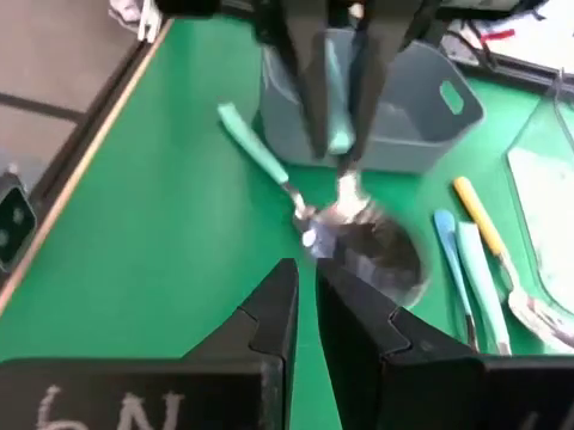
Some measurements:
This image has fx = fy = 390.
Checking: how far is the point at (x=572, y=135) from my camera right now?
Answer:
54 centimeters.
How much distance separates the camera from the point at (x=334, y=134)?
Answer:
16 centimeters.
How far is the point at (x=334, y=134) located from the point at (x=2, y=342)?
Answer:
21 centimeters.
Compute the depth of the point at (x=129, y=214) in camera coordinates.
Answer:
29 centimeters.
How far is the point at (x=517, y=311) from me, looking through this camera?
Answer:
31 centimeters.
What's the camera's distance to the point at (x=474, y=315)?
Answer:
30 centimeters.
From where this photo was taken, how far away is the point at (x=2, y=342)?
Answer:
21 centimeters.
